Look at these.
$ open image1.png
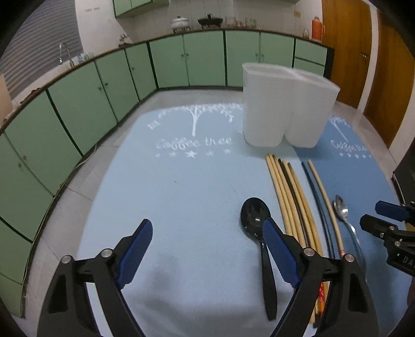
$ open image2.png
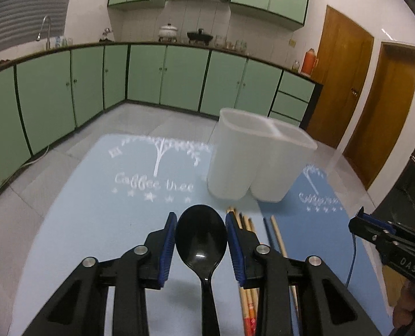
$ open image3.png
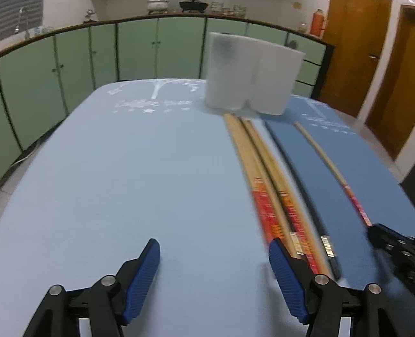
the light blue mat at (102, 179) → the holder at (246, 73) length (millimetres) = 243
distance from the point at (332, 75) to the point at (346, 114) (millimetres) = 575
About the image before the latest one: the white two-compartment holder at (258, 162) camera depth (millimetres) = 236
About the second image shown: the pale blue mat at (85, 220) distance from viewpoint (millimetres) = 187
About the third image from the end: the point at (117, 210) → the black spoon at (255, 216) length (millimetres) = 177
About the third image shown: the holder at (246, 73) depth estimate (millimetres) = 271
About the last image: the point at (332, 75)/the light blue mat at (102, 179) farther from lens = point at (332, 75)
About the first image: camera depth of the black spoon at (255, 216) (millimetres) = 159
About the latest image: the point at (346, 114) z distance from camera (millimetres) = 2115
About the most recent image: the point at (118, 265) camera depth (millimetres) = 113
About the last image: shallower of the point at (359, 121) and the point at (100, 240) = point at (100, 240)
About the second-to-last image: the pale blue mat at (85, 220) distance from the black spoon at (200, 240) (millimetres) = 177
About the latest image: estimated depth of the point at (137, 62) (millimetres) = 1763
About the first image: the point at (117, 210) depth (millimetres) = 190
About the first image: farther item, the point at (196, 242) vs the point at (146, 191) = point at (146, 191)
